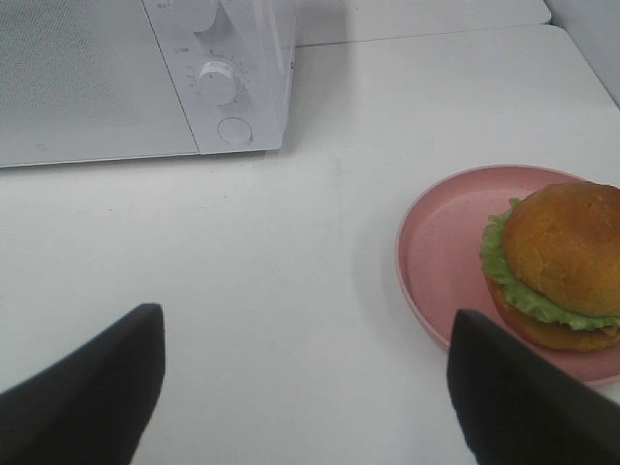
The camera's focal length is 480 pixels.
Check whether the distance from the camera to point (551,306) is below 200 mm. Answer yes or no.
Answer: No
Estimate how far from the lens point (163,400) is.
Answer: 370 mm
Point (551,306) is how far from point (71,242)?
Answer: 429 mm
How do point (71,242) and point (33,165) compare, which is closer to the camera?
Answer: Point (71,242)
Tell me how far it is between point (163,400) and point (33,165).
Answer: 353 mm
How far does point (249,403) sit from point (362,429)?
Answer: 85 mm
Of point (429,17) and point (249,403), which is a longer way from the camera?
Answer: Point (429,17)
Estimate how far from the lens point (362,429) is.
Answer: 339 mm
